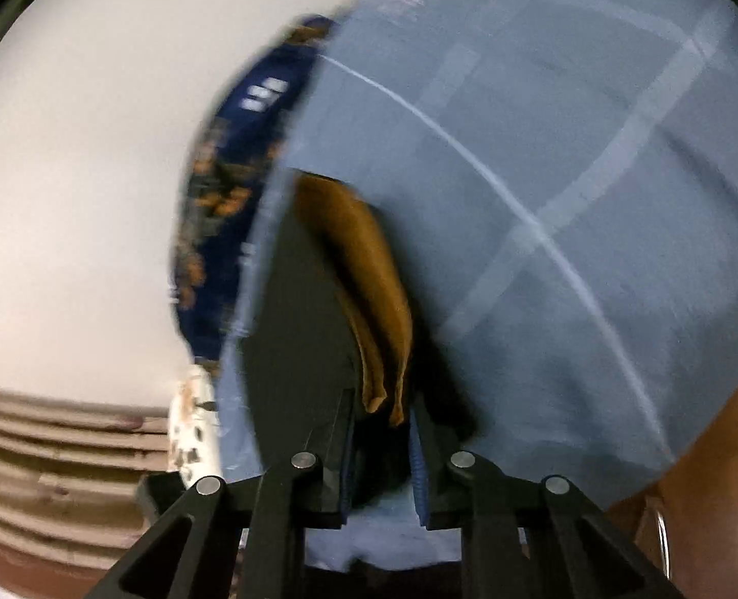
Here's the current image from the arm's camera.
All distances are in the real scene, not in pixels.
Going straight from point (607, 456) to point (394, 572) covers 15cm.
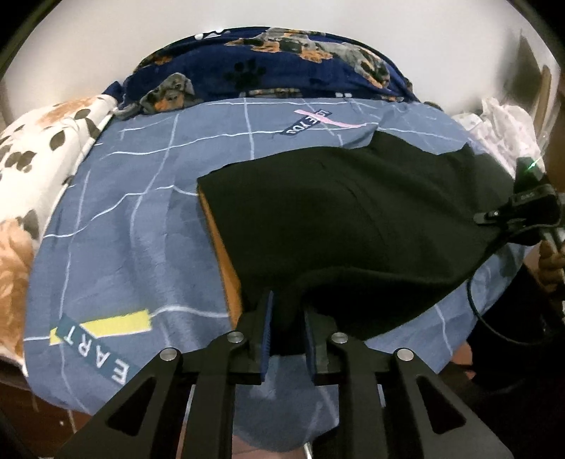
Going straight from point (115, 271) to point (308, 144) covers 27cm.
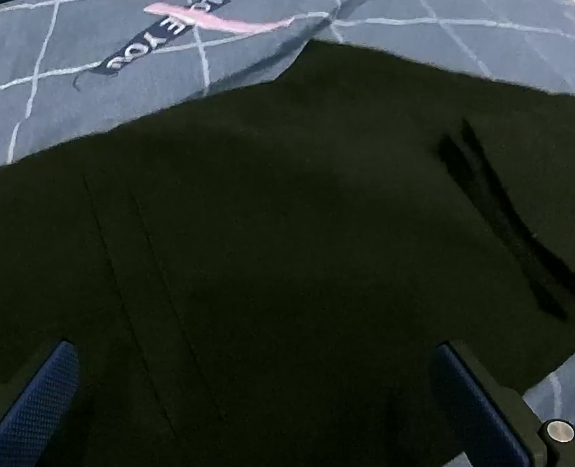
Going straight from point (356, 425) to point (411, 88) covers 21cm.
